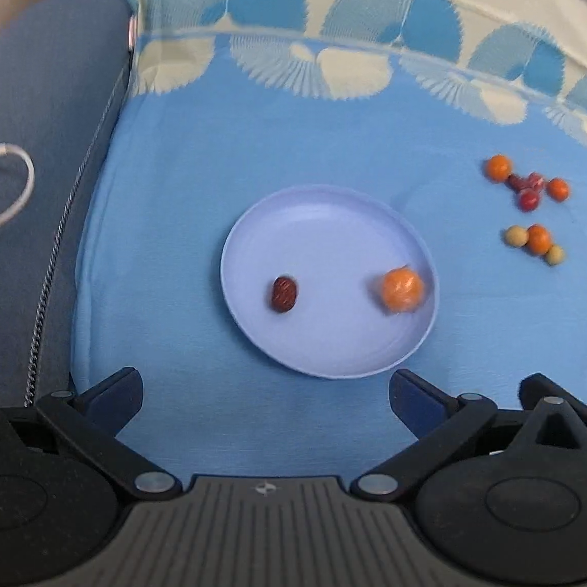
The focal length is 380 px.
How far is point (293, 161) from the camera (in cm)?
44.3
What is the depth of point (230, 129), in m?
0.467
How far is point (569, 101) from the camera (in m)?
0.615
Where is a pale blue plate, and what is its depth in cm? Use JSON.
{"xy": [335, 239], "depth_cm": 37.4}
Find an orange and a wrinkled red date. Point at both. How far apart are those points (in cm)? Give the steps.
Orange: at (539, 244), depth ≈ 37.8 cm
Wrinkled red date: at (284, 292), depth ≈ 32.5 cm
Gap across the image ≈ 32.2 cm
Depth gap = 37.8 − 32.5 = 5.3 cm
Distance = √(gap across the image² + depth gap²) = √(32.2² + 5.3²) = 32.6 cm
